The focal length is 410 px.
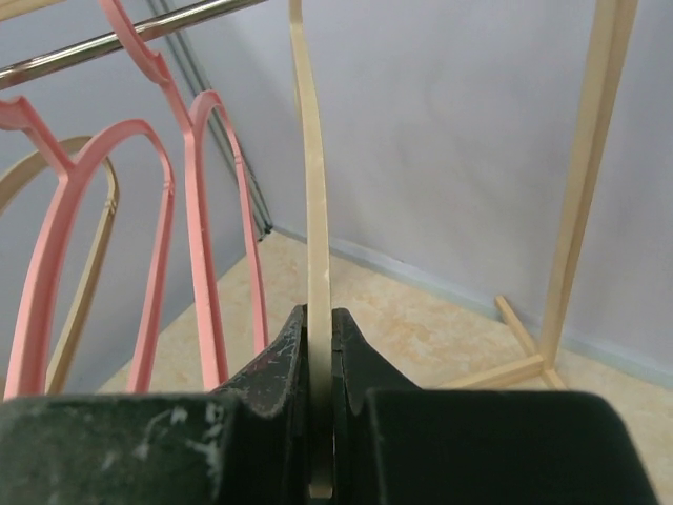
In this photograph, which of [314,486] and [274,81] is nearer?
[314,486]

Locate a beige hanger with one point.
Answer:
[312, 189]

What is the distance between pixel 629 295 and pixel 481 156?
10.18 inches

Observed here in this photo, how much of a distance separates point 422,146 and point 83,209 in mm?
593

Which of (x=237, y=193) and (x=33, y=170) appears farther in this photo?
(x=237, y=193)

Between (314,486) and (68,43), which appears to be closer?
(314,486)

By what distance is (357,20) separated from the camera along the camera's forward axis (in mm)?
523

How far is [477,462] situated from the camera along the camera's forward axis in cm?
3.0

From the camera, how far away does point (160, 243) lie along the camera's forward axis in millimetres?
368

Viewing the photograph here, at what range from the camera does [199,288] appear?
18.7cm

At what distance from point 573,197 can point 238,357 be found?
0.60 metres

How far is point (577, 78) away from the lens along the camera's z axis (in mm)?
406

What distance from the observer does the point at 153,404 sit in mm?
33

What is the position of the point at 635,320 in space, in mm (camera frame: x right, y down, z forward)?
(395, 85, 537)

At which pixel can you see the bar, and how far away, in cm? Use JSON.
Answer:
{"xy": [105, 44], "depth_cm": 23.3}

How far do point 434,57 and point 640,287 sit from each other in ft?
1.24

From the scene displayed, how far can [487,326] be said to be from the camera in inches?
26.65

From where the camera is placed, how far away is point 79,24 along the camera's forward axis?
2.087 feet

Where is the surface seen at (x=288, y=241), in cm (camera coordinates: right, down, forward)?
(-11.1, -3.4, 96.4)
